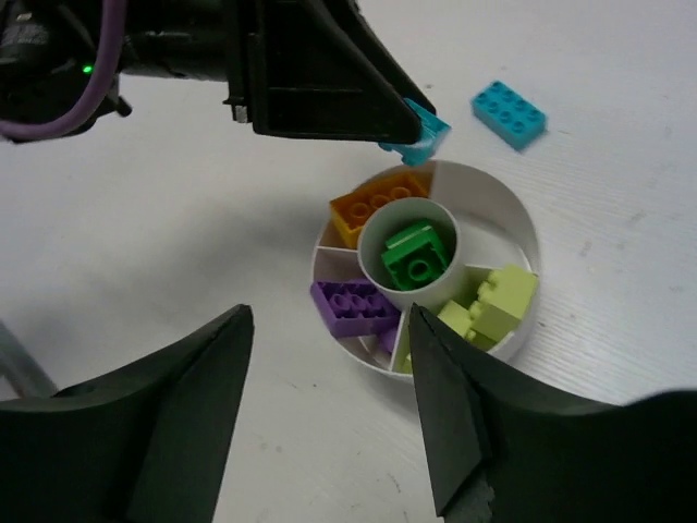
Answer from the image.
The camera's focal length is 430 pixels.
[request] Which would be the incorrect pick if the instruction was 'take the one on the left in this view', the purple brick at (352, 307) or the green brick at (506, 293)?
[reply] the green brick
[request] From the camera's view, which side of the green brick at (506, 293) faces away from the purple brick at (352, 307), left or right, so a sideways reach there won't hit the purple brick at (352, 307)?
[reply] right
